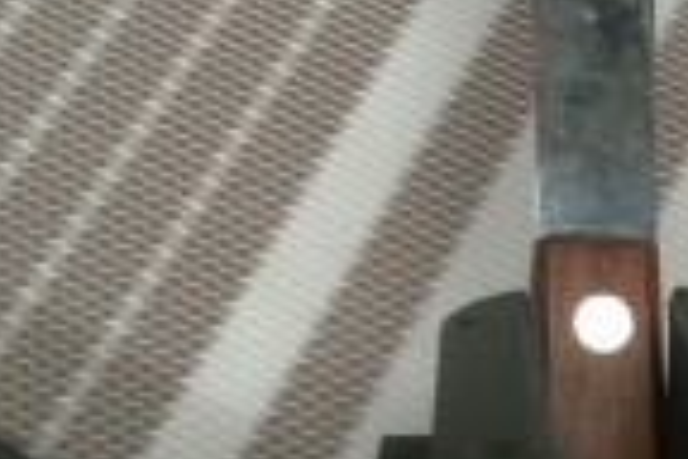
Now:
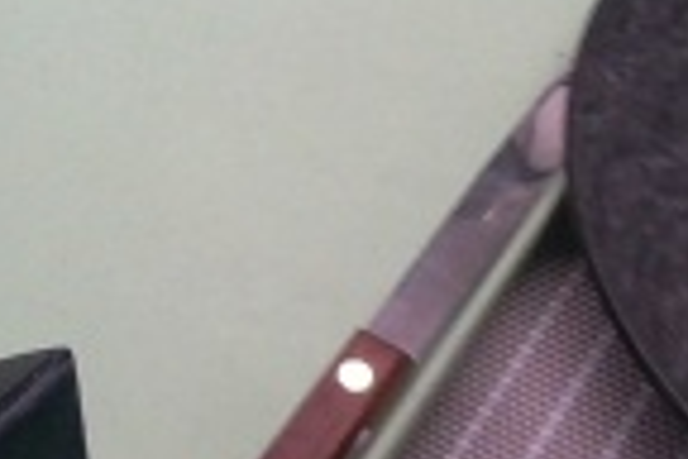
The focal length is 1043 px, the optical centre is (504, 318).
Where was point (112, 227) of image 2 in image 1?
out of view
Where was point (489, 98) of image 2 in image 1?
out of view
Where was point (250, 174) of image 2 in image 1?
out of view
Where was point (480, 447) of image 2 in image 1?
out of view
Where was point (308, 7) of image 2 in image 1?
out of view
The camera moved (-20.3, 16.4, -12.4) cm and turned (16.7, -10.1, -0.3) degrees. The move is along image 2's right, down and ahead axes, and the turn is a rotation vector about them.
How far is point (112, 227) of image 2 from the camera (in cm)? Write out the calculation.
Match in image 1: out of view, so can't triangulate
Depth by eye ≈ 23.6 cm
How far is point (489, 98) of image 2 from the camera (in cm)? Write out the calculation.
Match in image 1: out of view, so can't triangulate
Depth by eye ≈ 24.3 cm
